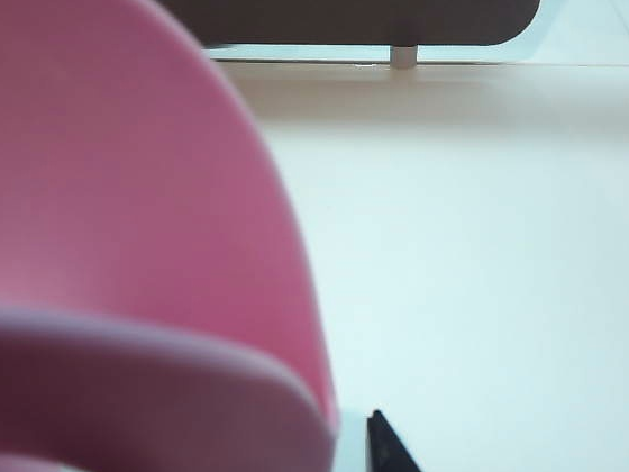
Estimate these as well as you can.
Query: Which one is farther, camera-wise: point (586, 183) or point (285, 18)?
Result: Point (285, 18)
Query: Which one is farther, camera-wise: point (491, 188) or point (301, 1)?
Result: Point (301, 1)
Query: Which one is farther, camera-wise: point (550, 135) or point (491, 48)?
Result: Point (491, 48)
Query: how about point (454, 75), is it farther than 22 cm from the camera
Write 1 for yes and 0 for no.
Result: 1
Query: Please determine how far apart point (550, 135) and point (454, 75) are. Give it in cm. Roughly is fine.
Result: 11 cm
